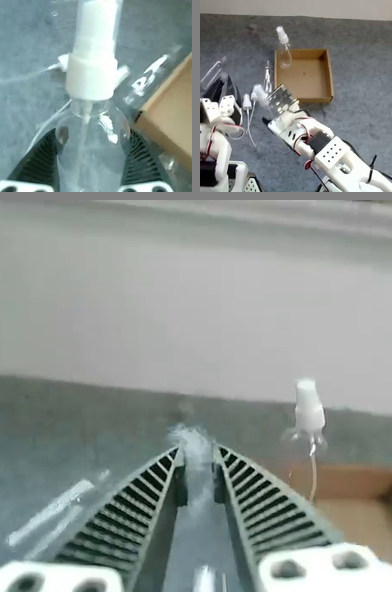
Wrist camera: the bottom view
Along the camera's viewing axis, the standing bottle seen at [309, 416] is 0.30 m out.
Seen from the camera, of the spot at pixel [373, 350] and the spot at pixel [162, 465] the further one is the spot at pixel [373, 350].
Along the optical axis, the spot at pixel [160, 331] is offset behind the spot at pixel [73, 460] by 0.08 m.
Measured from the camera, the spot at pixel [288, 419] is 0.50 m away.
